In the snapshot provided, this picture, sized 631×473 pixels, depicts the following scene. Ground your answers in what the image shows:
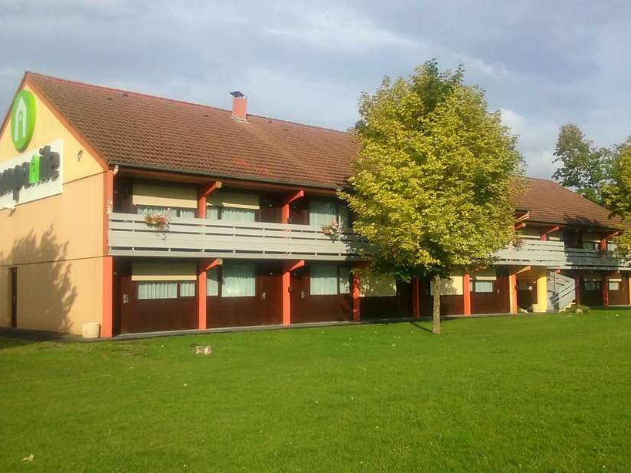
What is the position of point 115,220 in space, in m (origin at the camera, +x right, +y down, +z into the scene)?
(-6.22, -0.49, 21.99)

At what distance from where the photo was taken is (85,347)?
18.9m

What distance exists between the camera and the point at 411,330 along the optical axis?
23.8 m

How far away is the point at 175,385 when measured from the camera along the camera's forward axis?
1260 centimetres

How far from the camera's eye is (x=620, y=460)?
6.97m

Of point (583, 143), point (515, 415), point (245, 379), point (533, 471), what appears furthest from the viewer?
point (583, 143)

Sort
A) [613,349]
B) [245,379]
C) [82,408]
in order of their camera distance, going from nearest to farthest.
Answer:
[82,408] < [245,379] < [613,349]

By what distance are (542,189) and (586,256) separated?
5919 mm

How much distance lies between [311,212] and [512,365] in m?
15.6

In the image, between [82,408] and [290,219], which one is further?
[290,219]

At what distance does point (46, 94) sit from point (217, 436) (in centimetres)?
2092

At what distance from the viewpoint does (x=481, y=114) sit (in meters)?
22.0

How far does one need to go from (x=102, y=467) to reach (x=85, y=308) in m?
16.6

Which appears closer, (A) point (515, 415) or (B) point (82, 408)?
(A) point (515, 415)

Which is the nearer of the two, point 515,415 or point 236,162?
point 515,415

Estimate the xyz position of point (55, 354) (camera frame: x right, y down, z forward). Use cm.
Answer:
(-648, 294, 1759)

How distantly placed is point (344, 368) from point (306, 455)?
21.8 feet

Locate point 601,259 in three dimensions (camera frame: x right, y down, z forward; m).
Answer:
(16.84, 1.38, 40.38)

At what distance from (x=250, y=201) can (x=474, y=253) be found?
916 cm

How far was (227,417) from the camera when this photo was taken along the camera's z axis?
973 centimetres

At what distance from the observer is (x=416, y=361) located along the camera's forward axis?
49.2 ft

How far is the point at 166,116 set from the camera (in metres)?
28.2

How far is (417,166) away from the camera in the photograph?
20.7 metres
